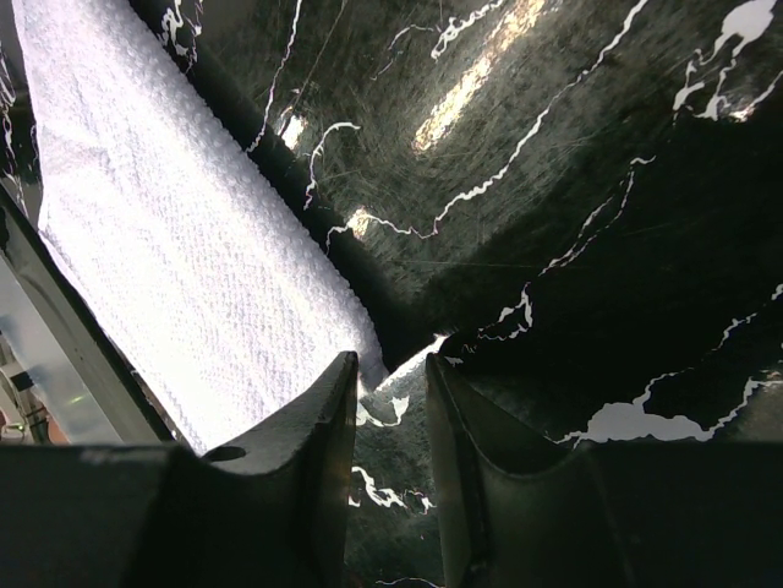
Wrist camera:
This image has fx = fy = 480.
Give the along-axis distance from the fingertip plane to the white towel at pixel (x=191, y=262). In meters, please.
0.070
Does aligning the hand with the white towel involve moving right?
No
